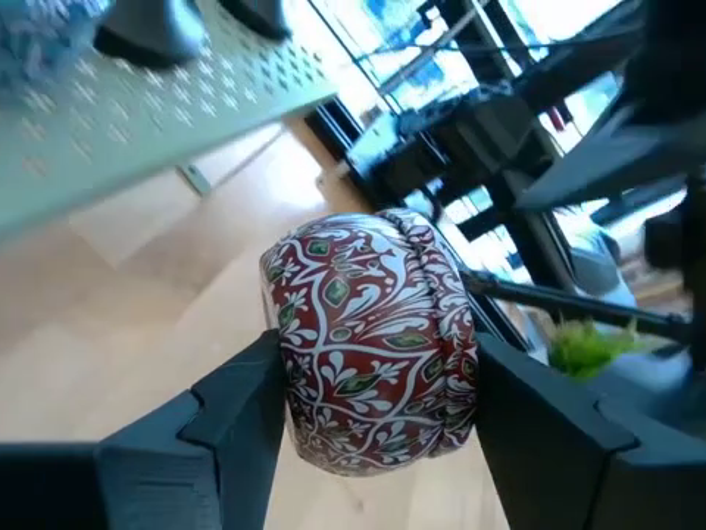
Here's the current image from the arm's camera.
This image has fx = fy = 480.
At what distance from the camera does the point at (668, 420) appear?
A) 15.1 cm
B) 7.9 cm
A) 15.1 cm
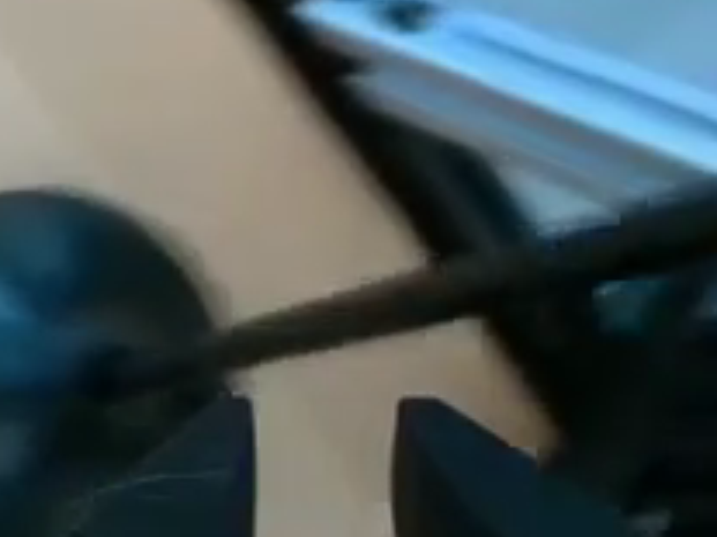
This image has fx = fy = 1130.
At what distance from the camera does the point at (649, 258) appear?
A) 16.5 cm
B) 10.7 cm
B) 10.7 cm
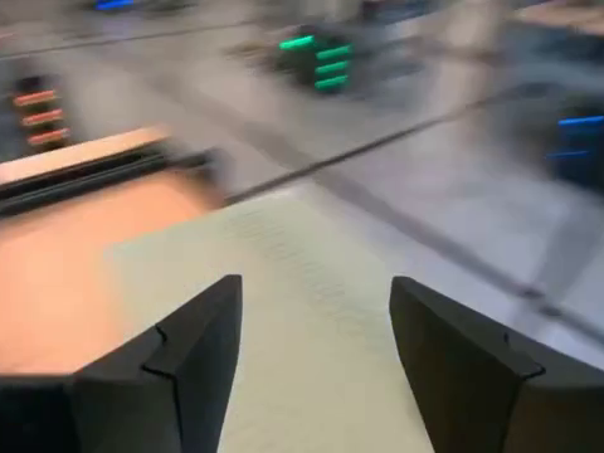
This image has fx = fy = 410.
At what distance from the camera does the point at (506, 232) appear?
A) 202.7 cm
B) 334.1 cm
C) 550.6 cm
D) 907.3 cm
A) 202.7 cm
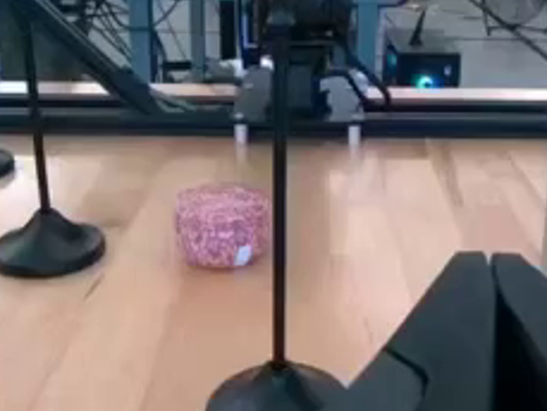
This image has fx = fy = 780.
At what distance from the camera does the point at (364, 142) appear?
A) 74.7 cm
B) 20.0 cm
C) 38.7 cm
A) 74.7 cm
